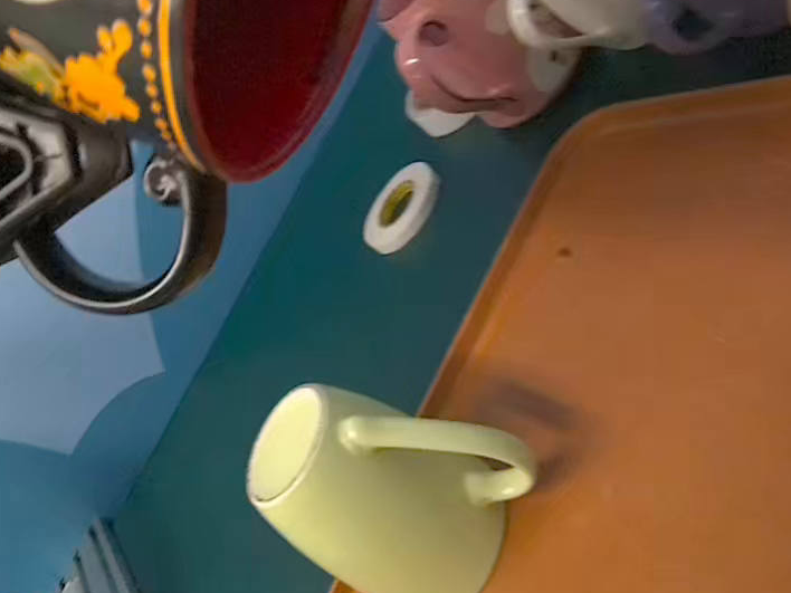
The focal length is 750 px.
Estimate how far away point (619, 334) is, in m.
0.352
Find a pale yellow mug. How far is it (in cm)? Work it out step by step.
Pixel: (384, 499)
Edges: (262, 429), (502, 546)
Size in the image = √((502 − 262)² + (546 − 429)²) = 267 px
Real size ≈ 12.2 cm
Depth = focal length × real size / size in the image = 750 × 12.2 / 267 = 34.3 cm
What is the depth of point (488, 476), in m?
0.342
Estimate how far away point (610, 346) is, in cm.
35.4
